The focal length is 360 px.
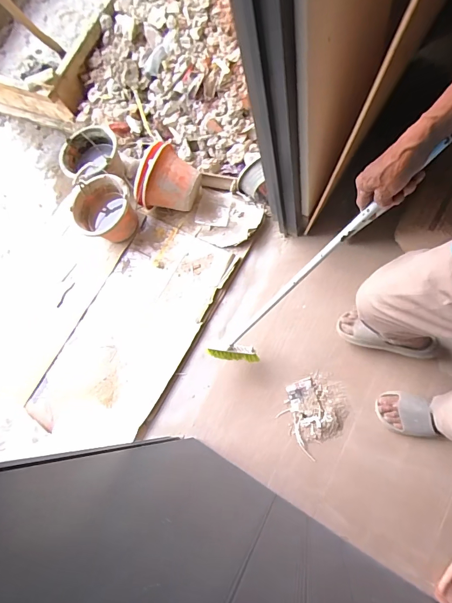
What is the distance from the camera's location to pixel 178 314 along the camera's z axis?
133.7cm

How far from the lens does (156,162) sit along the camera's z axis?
1.284m

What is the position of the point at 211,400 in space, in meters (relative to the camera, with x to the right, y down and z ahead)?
(-0.049, 0.330, 1.209)

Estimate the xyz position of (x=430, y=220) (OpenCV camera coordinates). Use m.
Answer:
(0.631, -0.249, 1.119)

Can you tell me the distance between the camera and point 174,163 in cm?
129.7

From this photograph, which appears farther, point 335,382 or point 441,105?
point 335,382

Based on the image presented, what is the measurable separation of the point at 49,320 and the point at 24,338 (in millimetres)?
158

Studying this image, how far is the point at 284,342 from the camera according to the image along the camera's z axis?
1.210m

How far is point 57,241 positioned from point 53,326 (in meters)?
0.401

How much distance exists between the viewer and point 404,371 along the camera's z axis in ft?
3.621

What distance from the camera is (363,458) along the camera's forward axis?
106.1cm

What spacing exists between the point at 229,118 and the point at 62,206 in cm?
82.9

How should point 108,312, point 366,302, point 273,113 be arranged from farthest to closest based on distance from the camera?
point 108,312 → point 273,113 → point 366,302

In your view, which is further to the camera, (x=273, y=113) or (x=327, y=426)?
(x=327, y=426)

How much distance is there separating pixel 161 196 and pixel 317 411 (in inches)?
36.42

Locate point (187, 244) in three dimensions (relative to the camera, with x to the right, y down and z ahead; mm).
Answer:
(-150, -221, 1408)

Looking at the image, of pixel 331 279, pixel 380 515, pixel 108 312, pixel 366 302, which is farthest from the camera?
pixel 108 312

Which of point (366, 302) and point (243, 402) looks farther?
point (243, 402)

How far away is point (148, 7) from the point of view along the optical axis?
1.466 m

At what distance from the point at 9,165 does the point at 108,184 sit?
36.05 inches

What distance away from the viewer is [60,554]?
0.382 m

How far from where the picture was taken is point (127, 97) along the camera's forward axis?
166.5 centimetres

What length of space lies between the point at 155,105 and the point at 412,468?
1658mm
